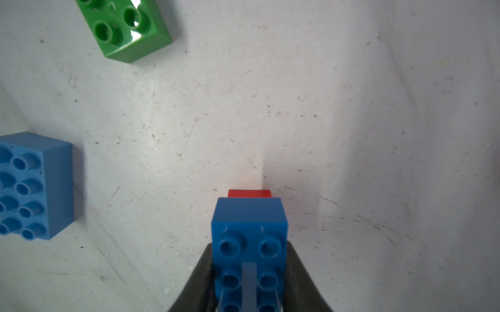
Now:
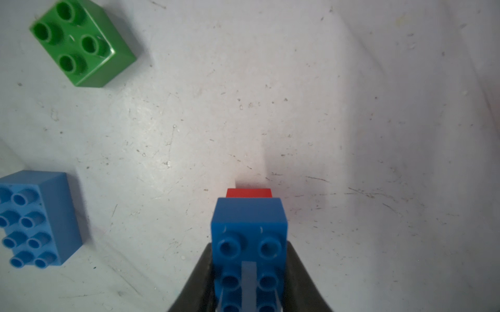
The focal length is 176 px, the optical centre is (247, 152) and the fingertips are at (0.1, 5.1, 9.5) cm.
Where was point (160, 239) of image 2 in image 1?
[156, 230]
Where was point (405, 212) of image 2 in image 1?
[406, 249]
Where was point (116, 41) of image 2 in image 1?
[157, 20]
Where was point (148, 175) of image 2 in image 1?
[158, 163]
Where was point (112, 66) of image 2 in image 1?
[146, 44]
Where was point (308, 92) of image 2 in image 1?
[338, 112]
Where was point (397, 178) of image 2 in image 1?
[406, 215]
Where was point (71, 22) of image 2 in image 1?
out of view
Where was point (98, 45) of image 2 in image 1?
[140, 19]
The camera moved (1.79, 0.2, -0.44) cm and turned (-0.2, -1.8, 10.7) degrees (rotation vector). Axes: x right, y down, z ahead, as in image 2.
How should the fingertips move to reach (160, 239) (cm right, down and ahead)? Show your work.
Match in image 1: (156, 230)
Lens distortion: small
With the camera's turn undone = (156, 230) rotated by (0.2, 1.8, -10.7) degrees = (179, 243)
Disparity in x = 179 - 160 = 19 px
Pixels from centre = 179 - 247 = -68 px
Depth = (focal length * move right - pixels from centre * move ahead) / disparity = (176 * 1.79 - (-68) * (-0.44)) / 19 = (315.04 - 29.92) / 19 = 285.12 / 19 = 15.0 cm
Right of the camera ≈ -7.4 cm
Down from the camera ≈ 6.9 cm
From the fingertips = (right, down, depth) - fingertips = (-7.4, 6.9, 15.0) - (0.1, 5.1, 9.5) = (-7.5, 1.8, 5.5) cm
Would closing now pinch that exact spot? no
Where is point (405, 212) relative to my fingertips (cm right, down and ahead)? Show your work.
Match in image 1: (406, 249)
Lens distortion: small
With the camera's turn undone = (406, 249) rotated by (0.2, 1.8, -10.7) degrees = (432, 219)
Disparity in x = 432 - 405 = 27 px
Pixels from centre = 432 - 247 = 185 px
Depth = (focal length * move right - pixels from centre * move ahead) / disparity = (176 * 1.79 - 185 * (-0.44)) / 27 = (315.04 - (-81.4)) / 27 = 396.44 / 27 = 14.7 cm
Right of the camera ≈ 13.3 cm
Down from the camera ≈ 4.7 cm
From the fingertips = (right, down, depth) - fingertips = (13.3, 4.7, 14.7) - (0.1, 5.1, 9.5) = (13.2, -0.4, 5.2) cm
Would closing now pinch that exact spot? no
